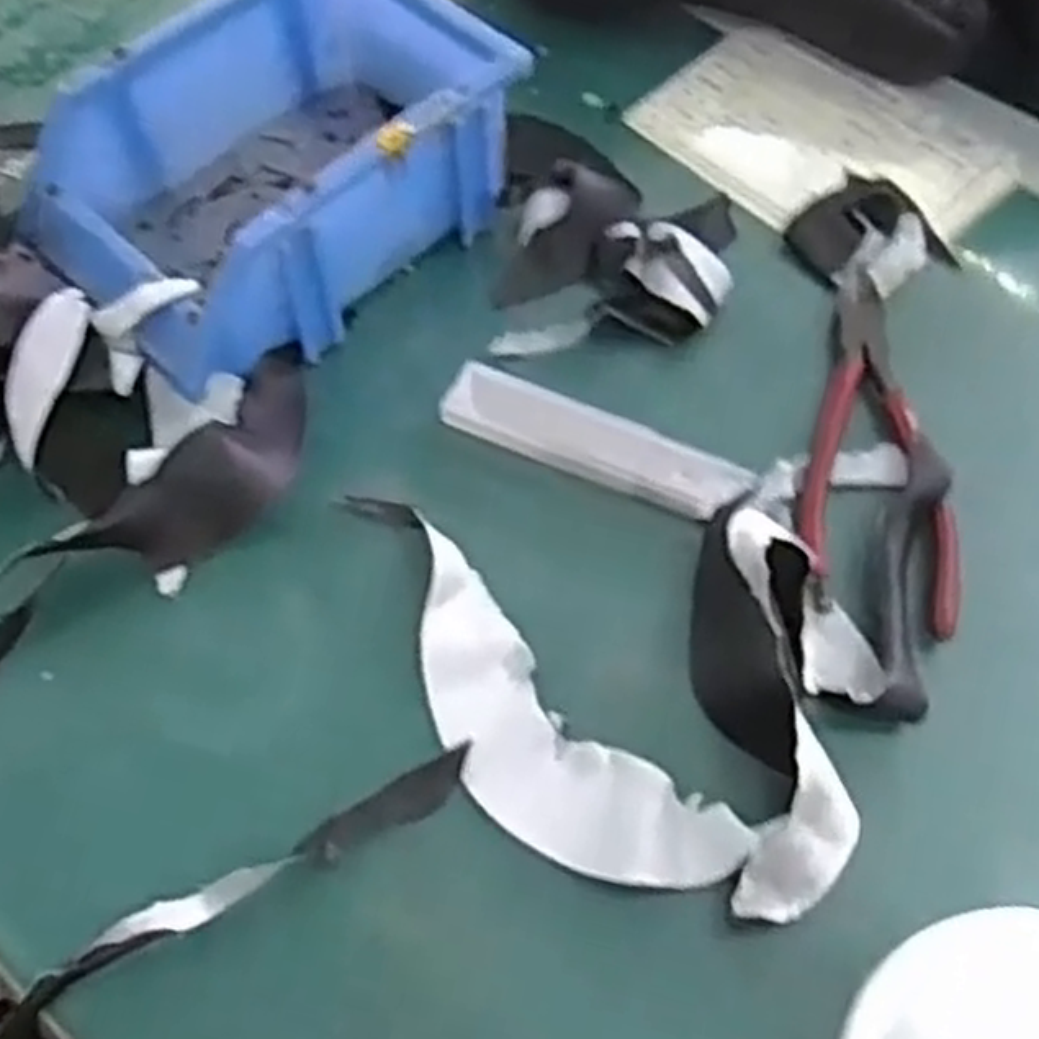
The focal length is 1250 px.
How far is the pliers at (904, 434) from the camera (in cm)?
46.8
